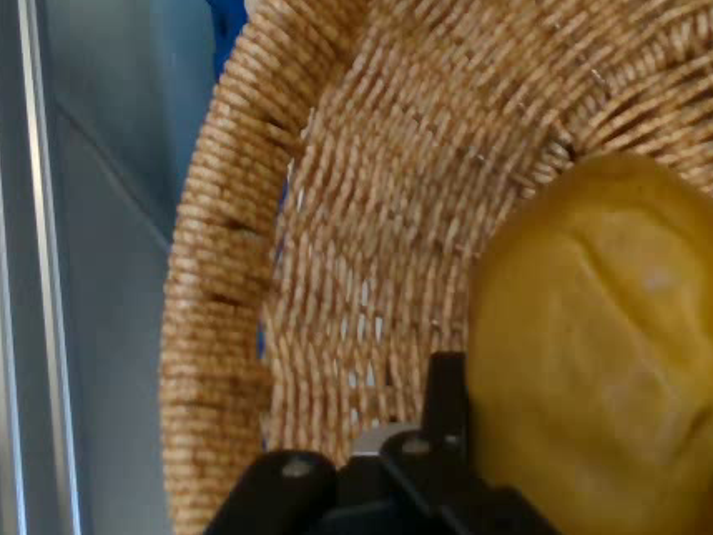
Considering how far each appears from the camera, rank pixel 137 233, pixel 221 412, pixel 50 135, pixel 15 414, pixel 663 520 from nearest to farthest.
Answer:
pixel 663 520 < pixel 221 412 < pixel 15 414 < pixel 50 135 < pixel 137 233

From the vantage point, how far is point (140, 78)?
57.8 cm

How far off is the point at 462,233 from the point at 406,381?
0.124 feet

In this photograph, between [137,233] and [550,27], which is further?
[137,233]

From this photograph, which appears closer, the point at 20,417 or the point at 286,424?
the point at 286,424

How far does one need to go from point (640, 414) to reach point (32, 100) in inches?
12.55

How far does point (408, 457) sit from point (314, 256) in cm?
9.5

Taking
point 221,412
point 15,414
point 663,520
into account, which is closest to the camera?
point 663,520

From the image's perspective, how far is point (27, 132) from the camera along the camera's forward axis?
397 mm

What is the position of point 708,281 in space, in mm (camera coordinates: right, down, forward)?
(56, 2, 158)

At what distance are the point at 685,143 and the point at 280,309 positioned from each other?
10.1 cm

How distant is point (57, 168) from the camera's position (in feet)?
1.337

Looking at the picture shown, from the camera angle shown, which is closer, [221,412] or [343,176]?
[221,412]

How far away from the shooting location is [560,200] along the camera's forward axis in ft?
0.566

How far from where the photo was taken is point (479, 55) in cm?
22.9

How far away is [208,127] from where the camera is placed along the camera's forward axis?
0.658ft

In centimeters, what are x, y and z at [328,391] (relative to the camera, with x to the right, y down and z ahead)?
(-0.6, 2.7, 22.5)

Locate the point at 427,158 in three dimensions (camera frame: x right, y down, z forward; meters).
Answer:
(0.017, -0.026, 0.235)

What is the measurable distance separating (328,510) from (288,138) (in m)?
0.097

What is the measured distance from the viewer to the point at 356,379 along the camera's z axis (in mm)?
230

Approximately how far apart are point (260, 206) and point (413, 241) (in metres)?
0.044

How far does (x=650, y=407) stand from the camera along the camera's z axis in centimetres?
15.0

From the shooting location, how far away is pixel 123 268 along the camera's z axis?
510mm
